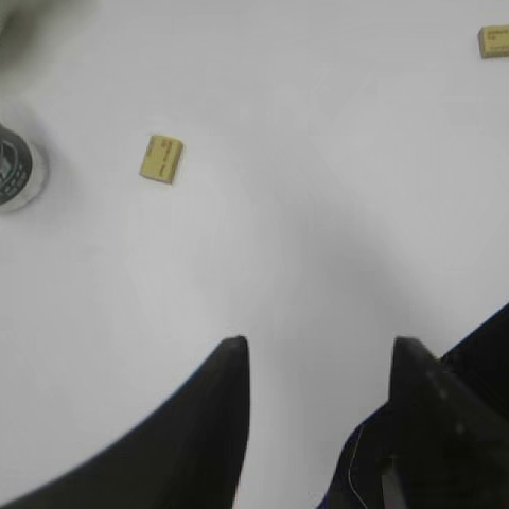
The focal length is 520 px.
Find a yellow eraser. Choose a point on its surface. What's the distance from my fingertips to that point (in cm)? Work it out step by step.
Where the fingertips would meet: at (319, 389), depth: about 12.0 cm
Yellow eraser: at (164, 151), depth: about 37.3 cm
Ahead = object depth - fingertip depth = 37.3 - 12.0 = 25.3 cm
Right of the fingertips: about -10.4 cm
Down from the fingertips: about -9.6 cm
Total distance = sqrt(ahead^2 + right^2 + down^2) = sqrt(25.3^2 + (-10.4)^2 + (-9.6)^2) = 29.0 cm
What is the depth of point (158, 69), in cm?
39.5
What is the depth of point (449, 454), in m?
0.076
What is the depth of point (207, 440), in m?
0.082
